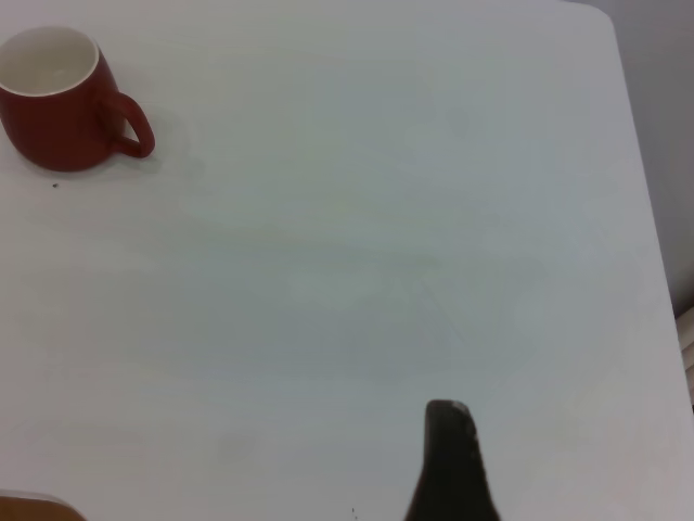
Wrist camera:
range offset the spot at pixel (156, 83) behind the spot at pixel (433, 381): 12.2 centimetres
more distant: the spot at pixel (164, 322) or the spot at pixel (461, 460): the spot at pixel (164, 322)
the spot at pixel (40, 246) camera range: 50.8 centimetres
depth of the spot at pixel (125, 192): 53.8 centimetres
distance from camera to the spot at pixel (141, 344): 47.5 centimetres
the spot at pixel (141, 344) → the spot at pixel (156, 83) length: 25.6 centimetres
